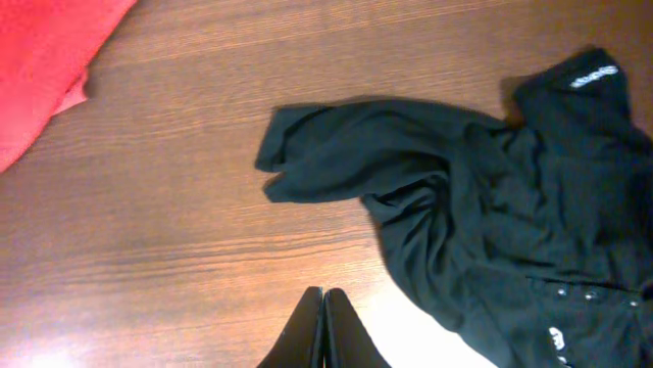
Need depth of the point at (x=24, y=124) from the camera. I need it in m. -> 0.407 metres
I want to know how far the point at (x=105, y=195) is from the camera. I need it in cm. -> 41.8 centimetres
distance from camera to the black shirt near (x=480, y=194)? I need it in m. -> 0.398 metres
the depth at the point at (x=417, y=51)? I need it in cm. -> 42.0 centimetres
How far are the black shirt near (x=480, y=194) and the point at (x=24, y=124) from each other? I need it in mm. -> 566 millimetres
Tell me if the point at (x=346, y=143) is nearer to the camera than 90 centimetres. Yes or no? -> Yes
